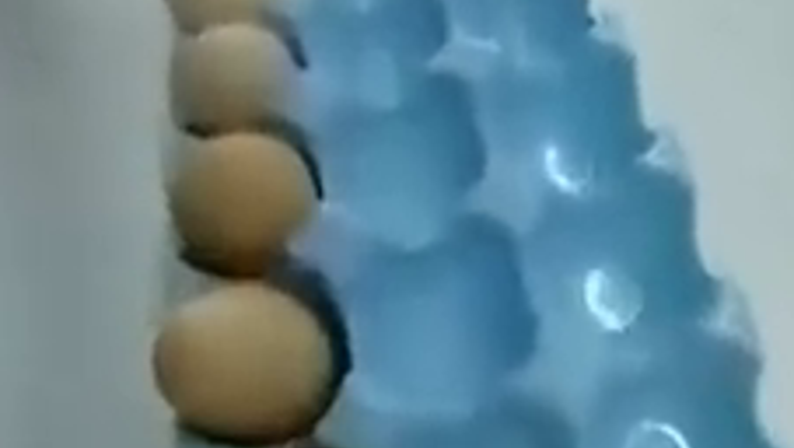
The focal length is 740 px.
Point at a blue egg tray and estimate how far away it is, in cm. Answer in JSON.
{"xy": [550, 362], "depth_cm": 16.9}
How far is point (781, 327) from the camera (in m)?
0.20
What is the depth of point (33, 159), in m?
0.25
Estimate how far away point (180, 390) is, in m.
0.15
